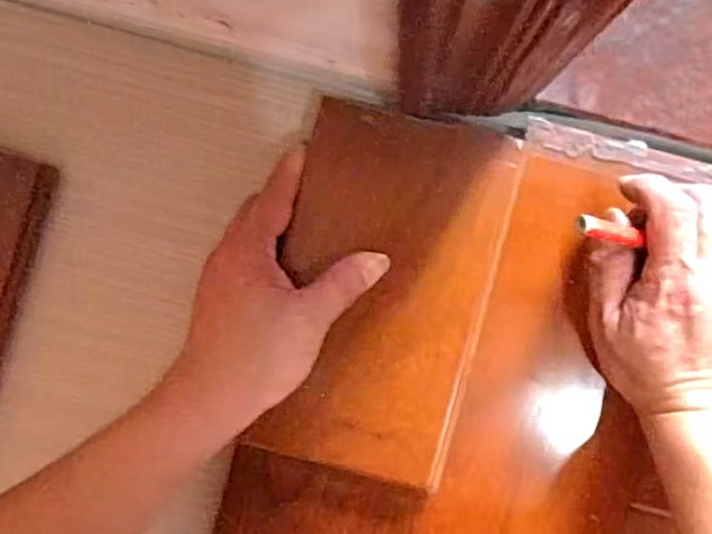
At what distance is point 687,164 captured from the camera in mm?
409

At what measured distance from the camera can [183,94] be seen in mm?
454

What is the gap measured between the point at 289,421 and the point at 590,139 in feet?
0.813

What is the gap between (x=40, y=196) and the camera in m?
0.446

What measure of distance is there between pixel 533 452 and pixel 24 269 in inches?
13.64

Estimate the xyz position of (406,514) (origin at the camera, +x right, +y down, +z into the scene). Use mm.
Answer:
(31, 155, 426)

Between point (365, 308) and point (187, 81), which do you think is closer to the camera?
point (365, 308)

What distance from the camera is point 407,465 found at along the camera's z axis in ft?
1.339

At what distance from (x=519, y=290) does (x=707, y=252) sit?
0.355ft

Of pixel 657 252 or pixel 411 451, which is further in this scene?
pixel 411 451

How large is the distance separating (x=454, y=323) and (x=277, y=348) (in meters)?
0.108

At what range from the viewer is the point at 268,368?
0.364 m

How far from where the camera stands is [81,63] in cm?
45.4

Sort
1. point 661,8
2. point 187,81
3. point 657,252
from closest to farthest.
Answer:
1. point 657,252
2. point 661,8
3. point 187,81

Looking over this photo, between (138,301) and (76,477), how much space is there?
16.7 centimetres

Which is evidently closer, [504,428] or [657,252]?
[657,252]

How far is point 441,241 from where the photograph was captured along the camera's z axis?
405 millimetres

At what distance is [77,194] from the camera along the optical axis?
0.455 meters

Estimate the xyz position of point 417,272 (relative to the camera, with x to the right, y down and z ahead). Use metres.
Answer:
(0.037, 0.003, 0.407)

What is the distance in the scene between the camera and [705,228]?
0.355 meters

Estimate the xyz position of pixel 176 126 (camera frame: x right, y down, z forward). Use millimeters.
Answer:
(-119, -94, 458)

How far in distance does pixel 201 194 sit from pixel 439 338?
7.58 inches

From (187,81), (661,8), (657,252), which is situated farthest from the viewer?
(187,81)
